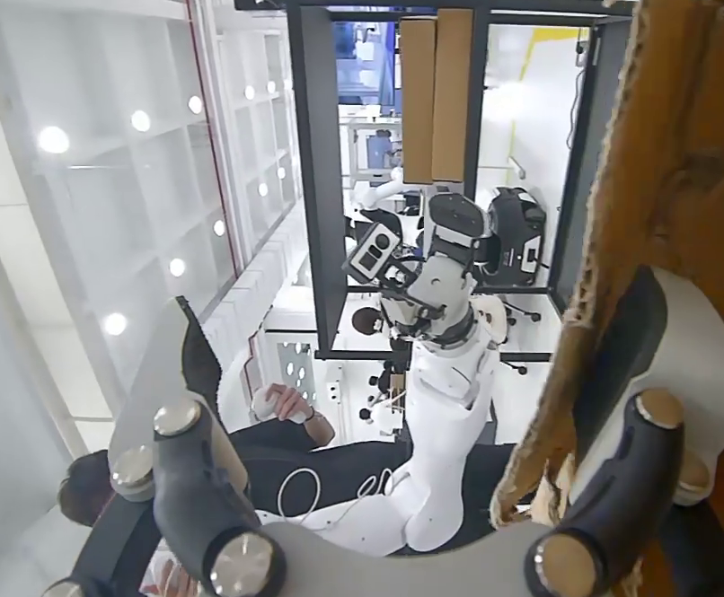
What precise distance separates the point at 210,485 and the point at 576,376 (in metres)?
0.083

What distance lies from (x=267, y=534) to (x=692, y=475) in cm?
7.0

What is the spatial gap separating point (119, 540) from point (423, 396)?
502 mm

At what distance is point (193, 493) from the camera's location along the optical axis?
73 millimetres

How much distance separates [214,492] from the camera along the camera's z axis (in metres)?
0.073

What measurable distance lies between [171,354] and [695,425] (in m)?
0.106

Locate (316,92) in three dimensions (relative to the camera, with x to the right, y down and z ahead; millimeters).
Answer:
(-91, -377, 797)

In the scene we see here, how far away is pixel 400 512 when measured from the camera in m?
0.690

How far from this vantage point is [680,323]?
0.242 feet

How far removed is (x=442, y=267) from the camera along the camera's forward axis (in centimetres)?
41.9

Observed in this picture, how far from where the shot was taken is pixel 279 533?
0.222 feet

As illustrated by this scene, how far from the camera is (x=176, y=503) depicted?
0.072m

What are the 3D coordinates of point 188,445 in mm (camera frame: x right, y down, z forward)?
(-29, 25, 80)

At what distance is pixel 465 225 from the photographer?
39.7 centimetres

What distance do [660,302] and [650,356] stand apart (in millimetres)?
14

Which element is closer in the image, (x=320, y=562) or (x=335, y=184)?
(x=320, y=562)

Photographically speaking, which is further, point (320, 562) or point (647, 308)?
point (647, 308)

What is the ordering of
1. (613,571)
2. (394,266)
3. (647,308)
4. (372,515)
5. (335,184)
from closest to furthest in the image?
(613,571), (647,308), (394,266), (372,515), (335,184)

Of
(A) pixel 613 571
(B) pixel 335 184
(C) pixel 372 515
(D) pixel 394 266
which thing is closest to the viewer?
(A) pixel 613 571

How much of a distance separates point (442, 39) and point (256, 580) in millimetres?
824

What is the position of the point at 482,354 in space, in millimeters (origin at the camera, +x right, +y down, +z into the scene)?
(142, 72, 513)

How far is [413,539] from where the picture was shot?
2.213 ft
